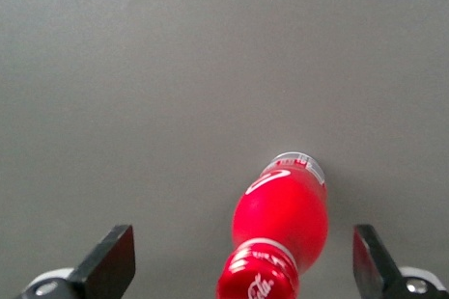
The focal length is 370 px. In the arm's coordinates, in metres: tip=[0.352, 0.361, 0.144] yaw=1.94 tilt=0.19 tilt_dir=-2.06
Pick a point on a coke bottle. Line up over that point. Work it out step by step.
Coke bottle: pixel (273, 252)
Where the gripper would land: (239, 231)
Offset right in the picture ≈ 0.017 m
Offset up in the picture ≈ 0.002 m
Picture right, in the arm's axes = (cos(yaw), sin(yaw)) = (cos(1.94), sin(1.94)) = (-0.361, 0.933)
Picture up, in the arm's axes = (-sin(yaw), cos(yaw)) = (-0.933, -0.361)
Move = offset right * picture right + offset up * picture up = 0.017 * (-0.361, 0.933) + 0.002 * (-0.933, -0.361) = (-0.008, 0.015) m
New position = tip + move = (0.352, 0.361) + (-0.008, 0.015) = (0.344, 0.376) m
Length of the move = sqrt((-0.008)^2 + 0.015^2) = 0.017 m
Lined up to begin with (within 0.02 m)? 0.017 < 0.02, so yes
